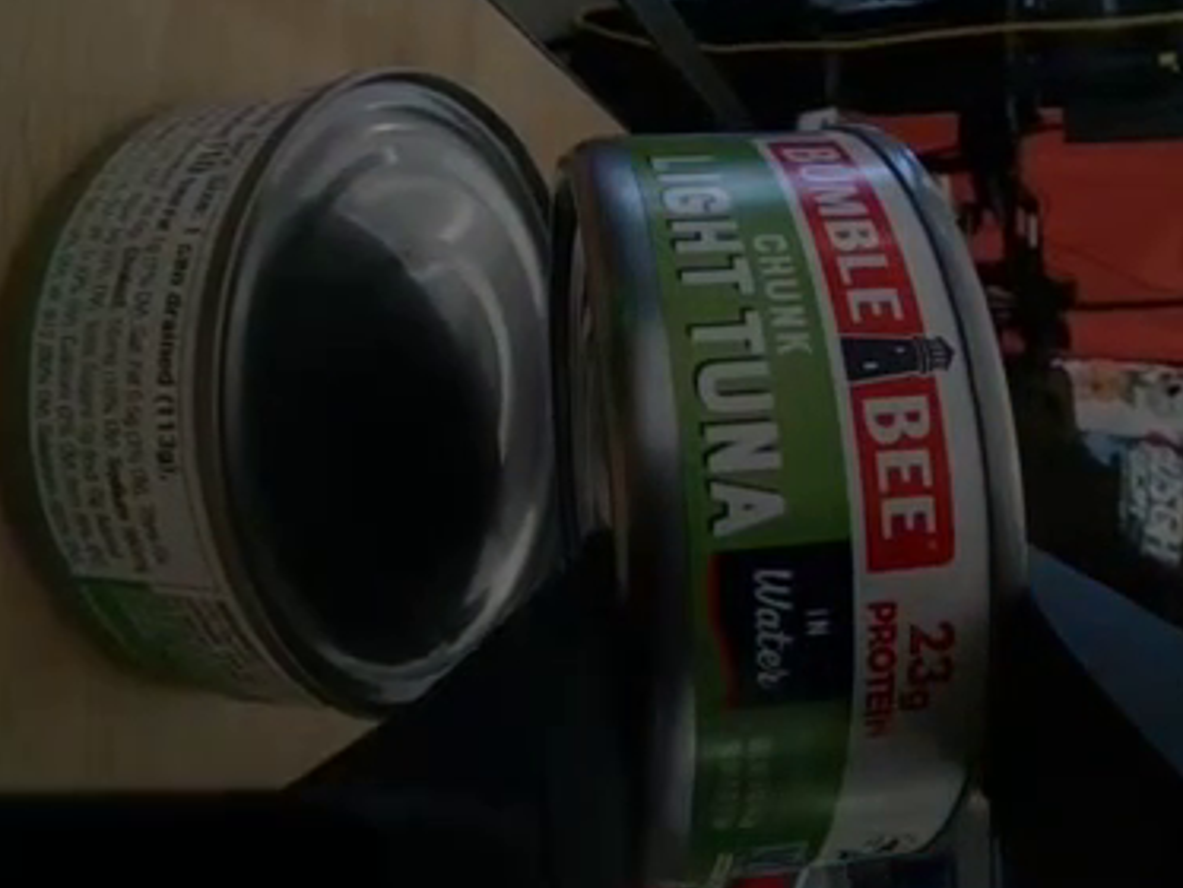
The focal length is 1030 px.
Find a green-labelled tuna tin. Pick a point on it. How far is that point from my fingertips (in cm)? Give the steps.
Where the fingertips would meet: pixel (790, 565), depth: about 10.9 cm
Green-labelled tuna tin: pixel (794, 493), depth: about 8.3 cm
Forward = object depth - fingertip depth = 8.3 - 10.9 = -2.6 cm
Right of the fingertips: about -0.2 cm
Down from the fingertips: about -1.0 cm
Distance = sqrt(forward^2 + right^2 + down^2) = sqrt((-2.6)^2 + (-0.2)^2 + (-1.0)^2) = 2.8 cm
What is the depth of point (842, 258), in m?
0.090
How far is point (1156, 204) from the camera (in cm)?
276.8
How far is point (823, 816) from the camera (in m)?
0.088
